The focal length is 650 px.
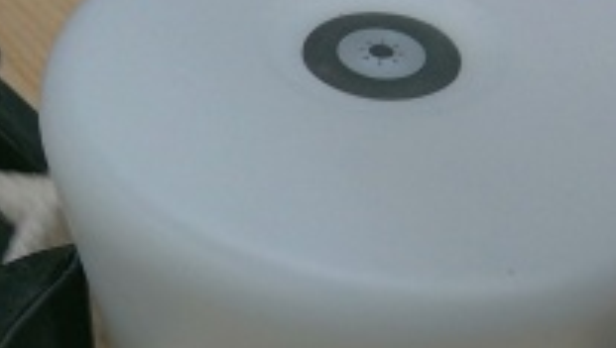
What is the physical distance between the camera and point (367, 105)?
0.204 feet

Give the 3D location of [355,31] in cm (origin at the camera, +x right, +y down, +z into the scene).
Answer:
(0.5, -1.5, 7.1)

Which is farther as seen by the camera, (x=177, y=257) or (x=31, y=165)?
(x=31, y=165)

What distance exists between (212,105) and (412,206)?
21mm

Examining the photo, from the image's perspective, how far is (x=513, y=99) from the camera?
0.064 m

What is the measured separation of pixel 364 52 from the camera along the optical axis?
68mm

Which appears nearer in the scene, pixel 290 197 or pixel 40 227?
pixel 290 197

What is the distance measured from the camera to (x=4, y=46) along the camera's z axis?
0.952 feet

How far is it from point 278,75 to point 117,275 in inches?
0.97

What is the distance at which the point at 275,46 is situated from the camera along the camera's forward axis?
68 mm

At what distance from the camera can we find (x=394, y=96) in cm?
6.3

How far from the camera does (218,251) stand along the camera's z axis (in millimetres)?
51

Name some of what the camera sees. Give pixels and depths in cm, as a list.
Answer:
- cloth (22, 215): 13.2 cm

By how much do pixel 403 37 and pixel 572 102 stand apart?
0.018 meters

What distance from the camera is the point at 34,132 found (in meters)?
0.145

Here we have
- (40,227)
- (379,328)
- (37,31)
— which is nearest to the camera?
(379,328)

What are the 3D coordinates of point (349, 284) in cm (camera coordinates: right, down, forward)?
(0.3, 0.8, 4.9)

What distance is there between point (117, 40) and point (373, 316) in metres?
0.039
